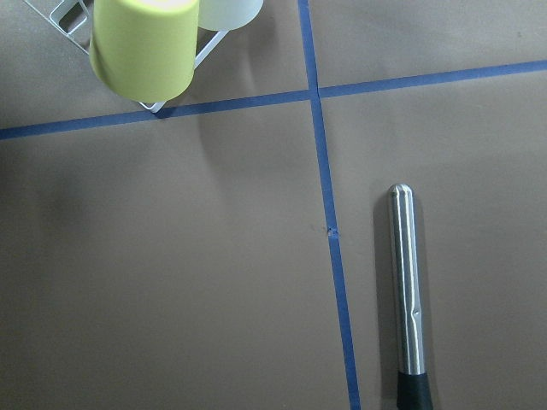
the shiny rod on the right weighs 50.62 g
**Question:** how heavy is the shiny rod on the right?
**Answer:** it weighs 50.62 g.

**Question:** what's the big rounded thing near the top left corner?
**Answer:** a yellow-green cup

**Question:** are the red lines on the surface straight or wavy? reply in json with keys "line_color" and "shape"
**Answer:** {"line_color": "blue, not red", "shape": "straight"}

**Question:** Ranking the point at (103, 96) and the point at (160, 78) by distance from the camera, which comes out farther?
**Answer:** the point at (103, 96)

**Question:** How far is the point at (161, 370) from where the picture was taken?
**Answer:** 14.9 in

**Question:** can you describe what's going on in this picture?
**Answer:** a grey surface is split up by crossing blue lines, with a shiny metal rod with a dark end lying at the lower right. at the top left, a yellow-green cup and a white one sit on a white rack, partly cut off by the edge of the photo.

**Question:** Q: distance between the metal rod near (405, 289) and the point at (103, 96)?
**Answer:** 13.2 in

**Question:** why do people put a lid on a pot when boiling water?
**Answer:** it traps the heat so the water boils faster.

